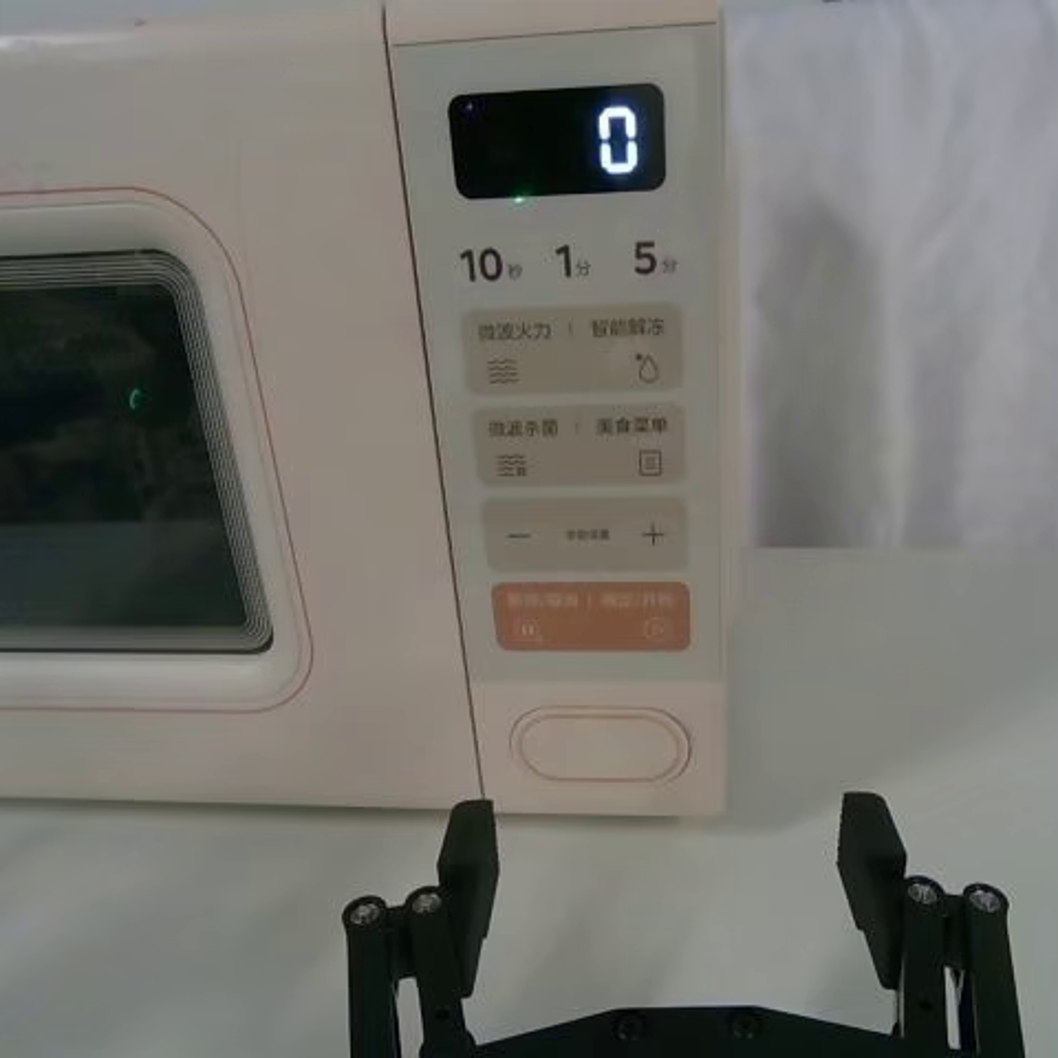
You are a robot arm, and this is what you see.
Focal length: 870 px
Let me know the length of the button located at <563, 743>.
Approx. 5.6 cm

